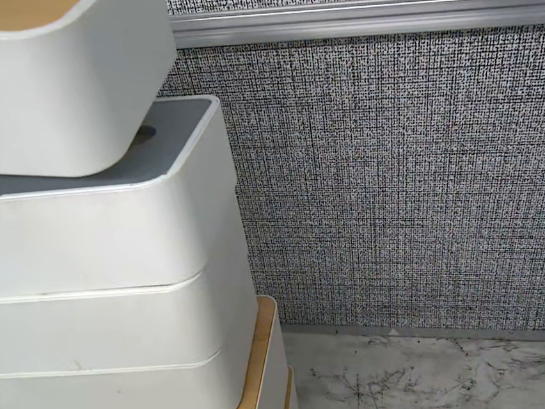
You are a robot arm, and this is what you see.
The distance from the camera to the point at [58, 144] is 21.5 cm.
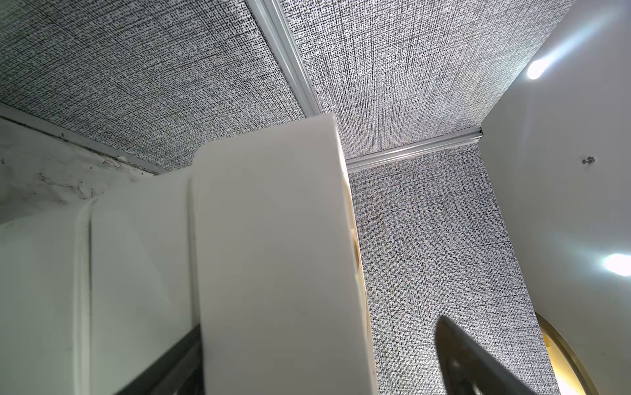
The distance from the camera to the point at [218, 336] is 7.6 cm.
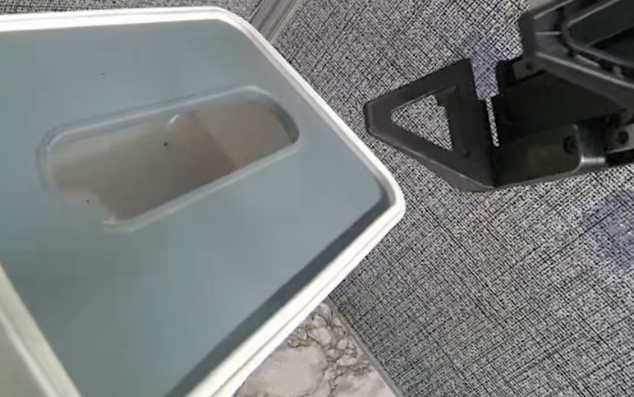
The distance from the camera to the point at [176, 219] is 14.9 cm.
